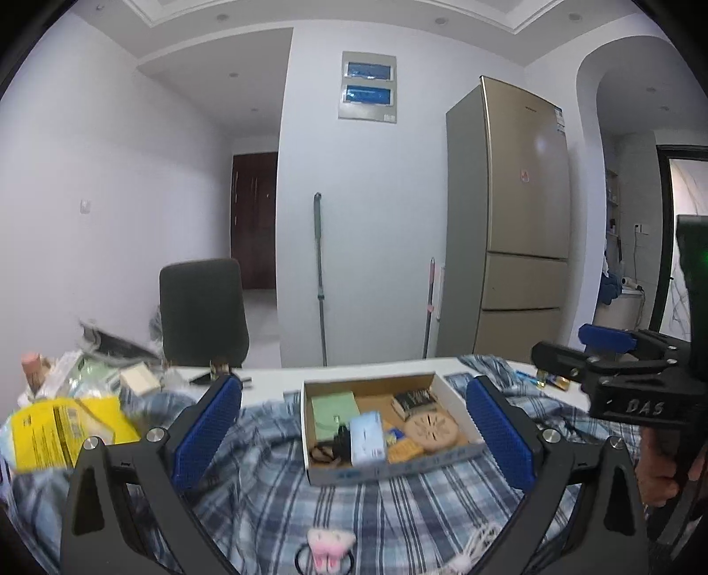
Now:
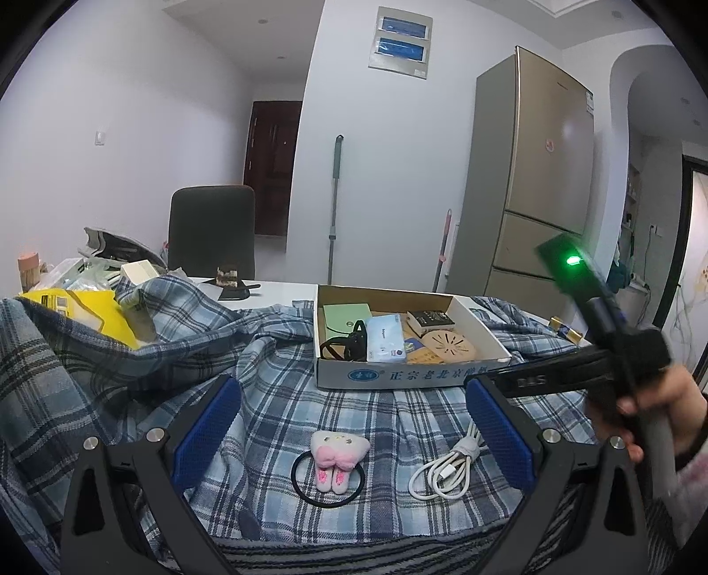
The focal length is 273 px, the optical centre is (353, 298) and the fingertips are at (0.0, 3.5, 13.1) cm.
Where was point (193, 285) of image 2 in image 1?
[189, 395]
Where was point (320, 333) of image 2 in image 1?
[309, 435]
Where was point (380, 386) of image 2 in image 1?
[366, 479]
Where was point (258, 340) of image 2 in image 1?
[254, 448]
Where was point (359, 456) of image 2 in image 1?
[348, 547]
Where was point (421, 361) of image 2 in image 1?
[402, 454]
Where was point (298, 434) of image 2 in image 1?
[297, 528]
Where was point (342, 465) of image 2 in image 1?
[334, 555]
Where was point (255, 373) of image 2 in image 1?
[255, 480]
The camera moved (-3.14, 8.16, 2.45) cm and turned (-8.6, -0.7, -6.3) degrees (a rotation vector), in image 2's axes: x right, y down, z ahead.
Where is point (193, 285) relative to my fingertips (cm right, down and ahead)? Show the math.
In image 1: (189, 395)
Lens distortion: too large to triangulate
Depth ≈ 30.0 cm
Right of the camera ≈ -20.1 cm
Down from the camera ≈ -1.7 cm
From the fingertips = (right, down, depth) - fingertips = (-20.1, -1.7, 30.0) - (0.0, 3.5, 13.1) = (-20.1, -5.2, 16.9) cm
Between the fingers? no
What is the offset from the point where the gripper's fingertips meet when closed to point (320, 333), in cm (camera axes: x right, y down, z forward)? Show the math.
In image 1: (309, 435)
Lens distortion: too large to triangulate
Depth ≈ 36.7 cm
Right of the camera = (x - centre x) × depth / focal length = (320 - 353) × 36.7 / 273 = -4.4 cm
Down from the camera = (y - centre y) × depth / focal length = (333 - 298) × 36.7 / 273 = 4.7 cm
From the fingertips = (right, down, depth) - fingertips = (-4.4, 4.7, 36.7) - (0.0, 3.5, 13.1) = (-4.4, 1.2, 23.6) cm
Between the fingers? no
